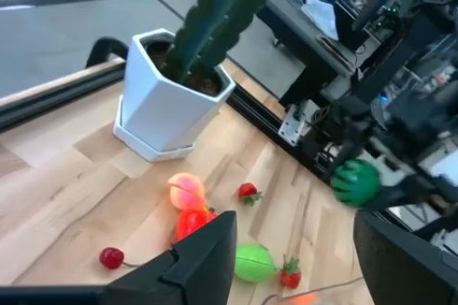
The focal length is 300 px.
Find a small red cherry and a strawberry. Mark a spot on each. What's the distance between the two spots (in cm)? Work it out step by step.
Small red cherry: pixel (111, 257), depth ≈ 31.4 cm
Strawberry: pixel (290, 272), depth ≈ 45.2 cm
Offset in the image plane ≈ 20.5 cm
Depth offset = 45.2 - 31.4 = 13.8 cm
Total distance = √(offset in the image plane² + depth offset²) = √(20.5² + 13.8²) = 24.7 cm
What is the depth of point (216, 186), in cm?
49.9
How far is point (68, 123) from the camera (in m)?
0.402
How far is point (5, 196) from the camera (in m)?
0.305
